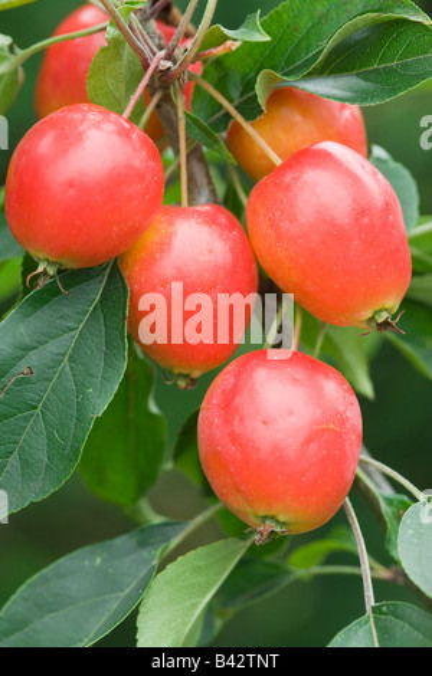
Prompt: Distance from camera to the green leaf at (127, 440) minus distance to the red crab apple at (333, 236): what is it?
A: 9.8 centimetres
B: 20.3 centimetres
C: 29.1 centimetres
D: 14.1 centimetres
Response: A

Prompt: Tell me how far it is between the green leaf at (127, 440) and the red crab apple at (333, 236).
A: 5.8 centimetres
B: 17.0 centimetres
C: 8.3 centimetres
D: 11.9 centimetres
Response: D

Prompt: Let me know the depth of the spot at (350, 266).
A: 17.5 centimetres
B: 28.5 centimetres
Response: B

